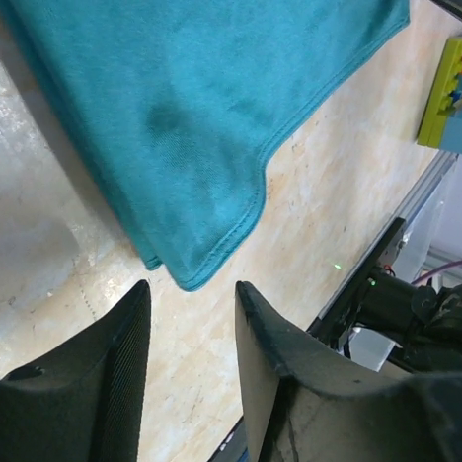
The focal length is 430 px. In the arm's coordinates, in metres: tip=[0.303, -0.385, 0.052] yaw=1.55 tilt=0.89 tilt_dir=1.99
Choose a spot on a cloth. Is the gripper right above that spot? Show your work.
Cloth: pixel (185, 81)
Spot straight below the gripper: (137, 261)
Offset right in the image ~ 0.026 m
Offset up in the image ~ 0.064 m
Image right, in the arm's axes = (cos(yaw), sin(yaw)) = (cos(1.55), sin(1.55)) = (0.021, 1.000)
Image up, in the arm's axes = (-sin(yaw), cos(yaw)) = (-1.000, 0.021)
Move = offset right * image right + offset up * image up = 0.026 * (0.021, 1.000) + 0.064 * (-1.000, 0.021) = (-0.063, 0.027) m
Target = tip + move = (0.303, -0.385) + (-0.063, 0.027) = (0.240, -0.358) m
Distance to move = sqrt((-0.063)**2 + 0.027**2) = 0.069 m
Lined up (within 0.02 m)? 0.069 >= 0.02, so no
